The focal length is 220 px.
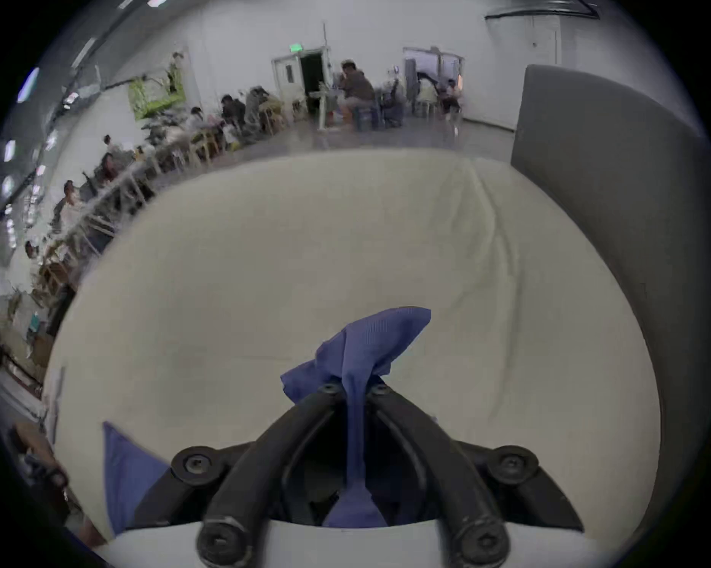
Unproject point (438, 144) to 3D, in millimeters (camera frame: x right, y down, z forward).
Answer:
(1239, -2076, 2645)

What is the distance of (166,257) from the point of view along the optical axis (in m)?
0.432

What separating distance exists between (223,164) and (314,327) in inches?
148.44

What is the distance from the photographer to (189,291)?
34.9 cm

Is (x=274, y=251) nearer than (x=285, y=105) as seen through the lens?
Yes

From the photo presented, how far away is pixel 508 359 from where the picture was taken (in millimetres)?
232

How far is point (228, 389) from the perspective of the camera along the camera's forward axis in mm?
234

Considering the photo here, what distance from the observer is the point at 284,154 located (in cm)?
255.2

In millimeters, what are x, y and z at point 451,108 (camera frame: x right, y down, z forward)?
(2629, -4797, 4236)

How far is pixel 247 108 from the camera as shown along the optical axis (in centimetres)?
281.4

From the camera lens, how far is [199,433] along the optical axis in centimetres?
19.0

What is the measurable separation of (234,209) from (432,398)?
2.106 ft

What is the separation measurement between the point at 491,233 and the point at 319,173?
533 millimetres

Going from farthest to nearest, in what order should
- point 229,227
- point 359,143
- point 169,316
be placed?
point 359,143, point 229,227, point 169,316

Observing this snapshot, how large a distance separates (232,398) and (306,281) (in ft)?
0.688

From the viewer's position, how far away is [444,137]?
3039 millimetres

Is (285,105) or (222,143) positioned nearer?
(222,143)

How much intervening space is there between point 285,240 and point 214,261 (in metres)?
0.165

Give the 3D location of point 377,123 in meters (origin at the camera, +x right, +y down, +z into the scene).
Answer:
(0.419, -3.021, 3.333)

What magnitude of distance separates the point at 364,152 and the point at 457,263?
0.661m

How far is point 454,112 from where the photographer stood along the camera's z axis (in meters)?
4.321

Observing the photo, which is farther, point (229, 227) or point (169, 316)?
point (229, 227)

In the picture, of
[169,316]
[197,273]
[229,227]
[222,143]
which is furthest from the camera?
[222,143]
